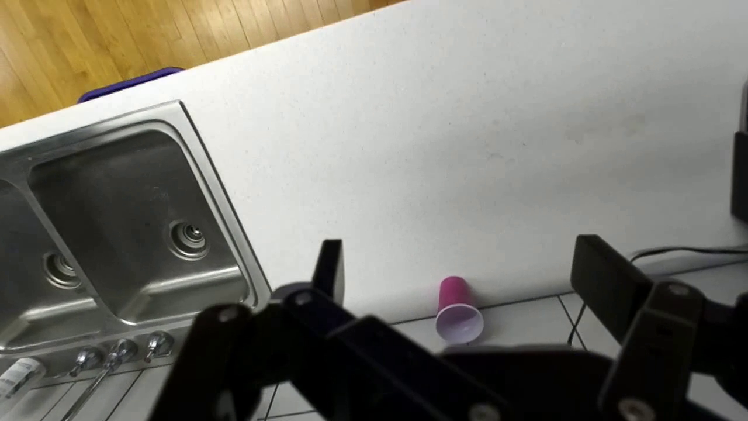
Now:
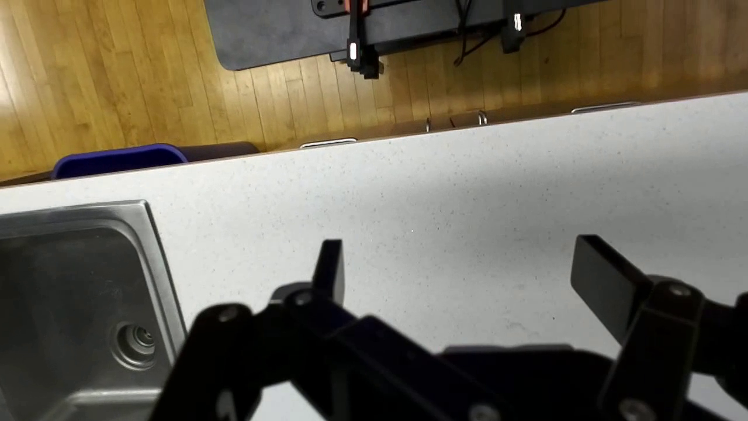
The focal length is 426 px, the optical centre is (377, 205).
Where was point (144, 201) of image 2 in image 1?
[178, 101]
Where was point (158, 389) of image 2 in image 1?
[214, 272]
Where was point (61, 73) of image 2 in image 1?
[48, 24]
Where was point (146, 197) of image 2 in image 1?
[180, 97]
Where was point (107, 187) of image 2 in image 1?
[146, 94]
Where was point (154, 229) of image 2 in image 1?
[192, 124]
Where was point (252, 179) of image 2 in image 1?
[265, 67]
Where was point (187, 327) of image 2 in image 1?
[233, 204]
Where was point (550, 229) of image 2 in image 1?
[513, 69]
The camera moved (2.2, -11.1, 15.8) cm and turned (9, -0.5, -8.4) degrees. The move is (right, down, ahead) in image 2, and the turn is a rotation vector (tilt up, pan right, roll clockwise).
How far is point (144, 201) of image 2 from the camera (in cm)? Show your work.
Match in image 1: (178, 101)
Lens distortion: small
Without the rotation = (178, 101) rotated by (-9, 0.5, 8.4) degrees = (200, 143)
Shift in y = 143 − 201 = -58 px
Pixels from centre = 143 − 205 = -62 px
Depth = (focal length × move down − pixels from centre × move ahead) ÷ shift = (426 × (-11.1) − (-62) × 15.8) ÷ (-58) = (-4728.6 − (-979.6)) ÷ (-58) = -3749 ÷ (-58) = 64.6 cm
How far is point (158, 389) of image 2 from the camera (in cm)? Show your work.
Match in image 1: (214, 272)
Lens distortion: small
Without the rotation = (214, 272) rotated by (-9, 0.5, 8.4) degrees = (200, 317)
Shift in y = 317 − 389 = -72 px
Pixels from centre = 317 − 205 = 112 px
Depth = (focal length × move down − pixels from centre × move ahead) ÷ shift = (426 × (-11.1) − 112 × 15.8) ÷ (-72) = (-4728.6 − 1769.6) ÷ (-72) = -6498.2 ÷ (-72) = 90.3 cm
